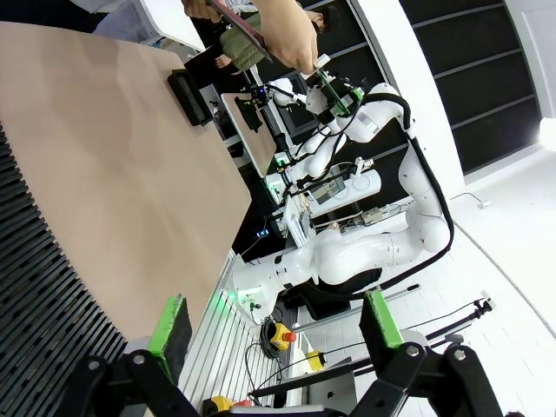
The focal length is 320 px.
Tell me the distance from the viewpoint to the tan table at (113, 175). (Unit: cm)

Relative to the camera, the tan table at (113, 175) sits at a depth of 45 centimetres.

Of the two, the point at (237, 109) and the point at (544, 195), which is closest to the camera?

Between the point at (237, 109) and the point at (544, 195), the lens is nearest to the point at (237, 109).

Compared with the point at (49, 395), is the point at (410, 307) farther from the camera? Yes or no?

Yes

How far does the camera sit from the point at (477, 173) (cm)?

The distance from the camera to the point at (477, 173) is 473 centimetres.

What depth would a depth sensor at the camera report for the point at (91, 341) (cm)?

The depth of the point at (91, 341) is 27 centimetres.

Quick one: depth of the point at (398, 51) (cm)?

The distance from the camera to the point at (398, 51) is 416 centimetres.

